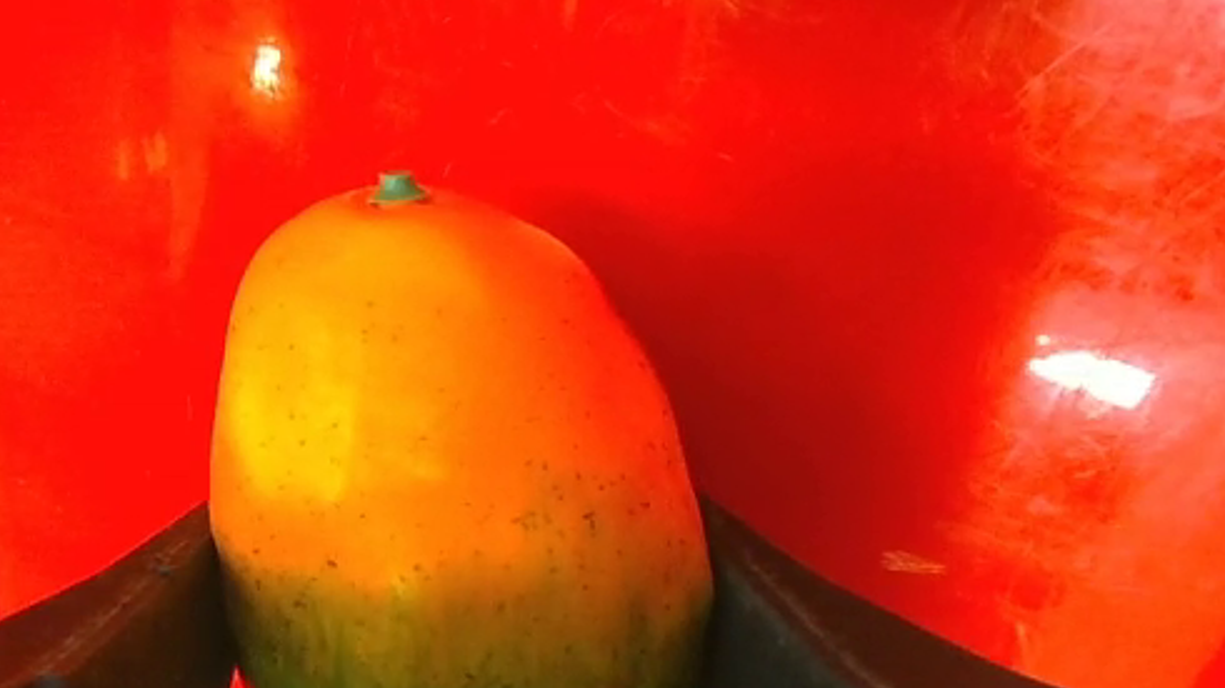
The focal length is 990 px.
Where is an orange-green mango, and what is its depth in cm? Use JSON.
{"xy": [458, 556], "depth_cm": 10.2}
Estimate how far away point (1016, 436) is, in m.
0.13
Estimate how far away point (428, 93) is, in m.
0.14
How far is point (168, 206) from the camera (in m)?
0.17
